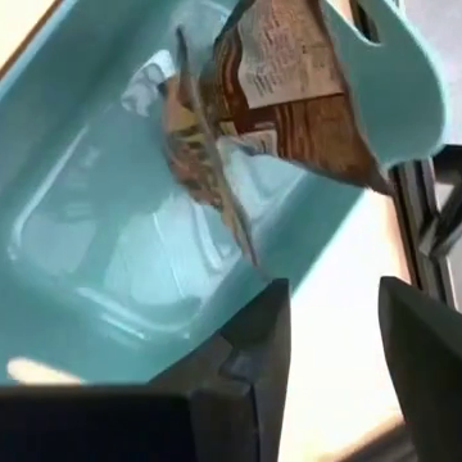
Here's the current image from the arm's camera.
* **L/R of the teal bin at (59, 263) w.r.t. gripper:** left
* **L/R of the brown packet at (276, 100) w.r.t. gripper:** left
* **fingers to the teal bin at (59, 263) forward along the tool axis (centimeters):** 9
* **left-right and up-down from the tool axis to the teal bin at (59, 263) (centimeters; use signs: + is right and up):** [-13, -3]
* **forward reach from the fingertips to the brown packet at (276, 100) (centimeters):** 8
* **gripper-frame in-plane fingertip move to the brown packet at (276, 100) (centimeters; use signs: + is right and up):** [-2, 5]
